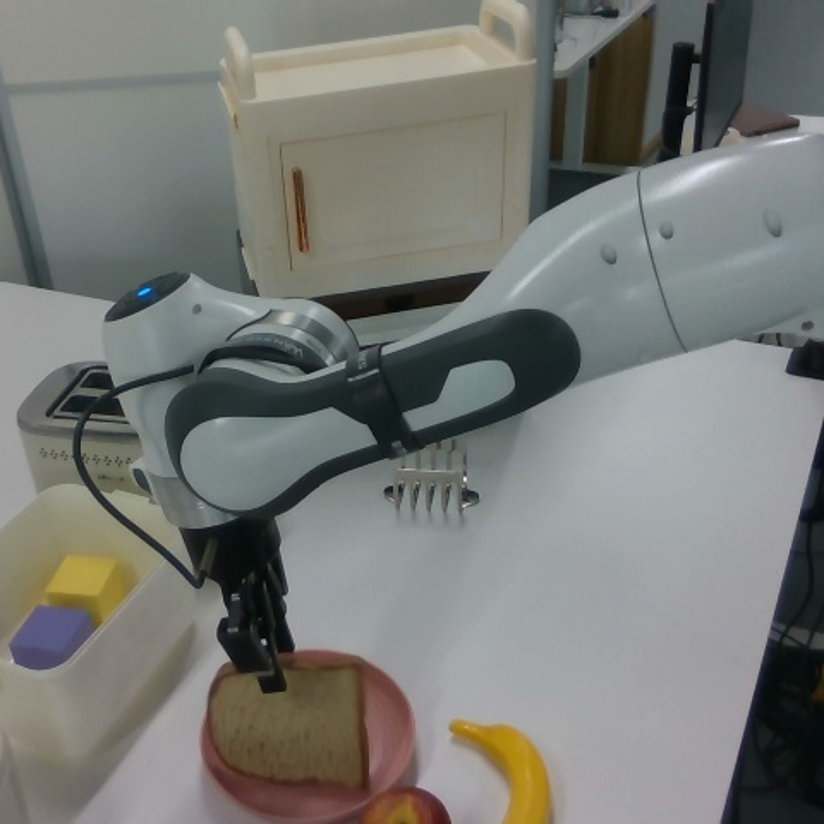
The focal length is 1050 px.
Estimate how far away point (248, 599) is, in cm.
80.9
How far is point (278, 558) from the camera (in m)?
0.901
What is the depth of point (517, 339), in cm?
56.9
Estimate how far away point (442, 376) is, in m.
0.584
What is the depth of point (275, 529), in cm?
81.7
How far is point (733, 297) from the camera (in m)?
0.556
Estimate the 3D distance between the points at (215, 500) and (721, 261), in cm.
31.7
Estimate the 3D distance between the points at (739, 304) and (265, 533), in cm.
38.6
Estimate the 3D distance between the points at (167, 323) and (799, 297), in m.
0.384
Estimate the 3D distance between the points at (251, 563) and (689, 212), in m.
0.409
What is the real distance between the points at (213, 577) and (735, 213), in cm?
45.4
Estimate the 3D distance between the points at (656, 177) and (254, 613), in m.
0.443
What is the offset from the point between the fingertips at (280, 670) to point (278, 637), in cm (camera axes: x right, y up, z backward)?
-0.2, 2.5, -1.1
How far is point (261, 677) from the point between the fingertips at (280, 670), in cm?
4.3
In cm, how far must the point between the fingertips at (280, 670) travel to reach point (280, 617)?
4.5
